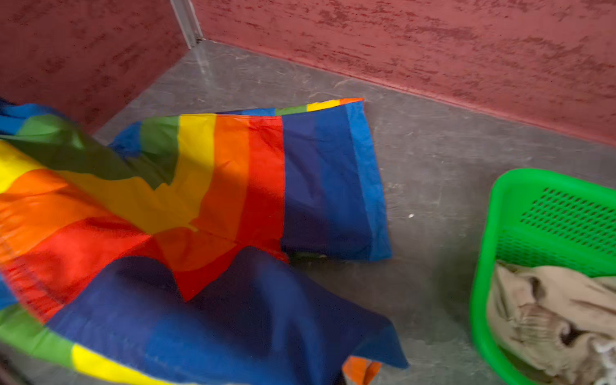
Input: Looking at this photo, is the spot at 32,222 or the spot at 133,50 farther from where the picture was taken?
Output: The spot at 133,50.
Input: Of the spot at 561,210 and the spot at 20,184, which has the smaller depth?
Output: The spot at 20,184.
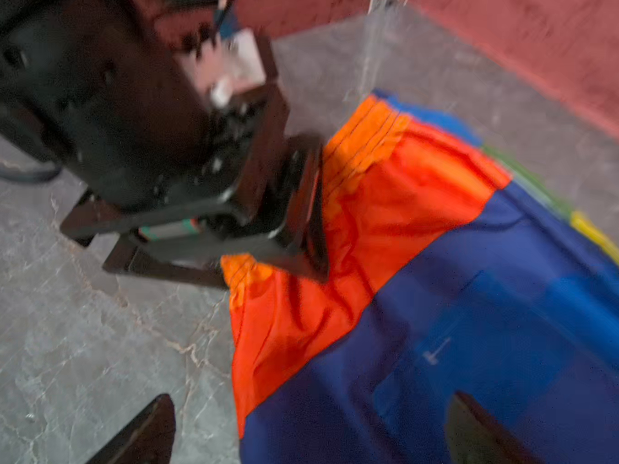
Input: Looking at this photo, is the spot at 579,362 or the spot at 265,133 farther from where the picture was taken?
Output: The spot at 579,362.
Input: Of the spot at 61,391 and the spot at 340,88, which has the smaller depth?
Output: The spot at 61,391.
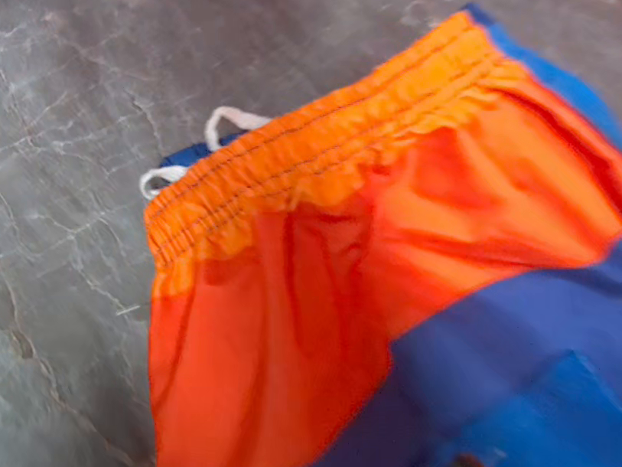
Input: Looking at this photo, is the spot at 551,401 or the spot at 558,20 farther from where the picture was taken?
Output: The spot at 558,20.
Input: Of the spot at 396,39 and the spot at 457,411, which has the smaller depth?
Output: The spot at 457,411.
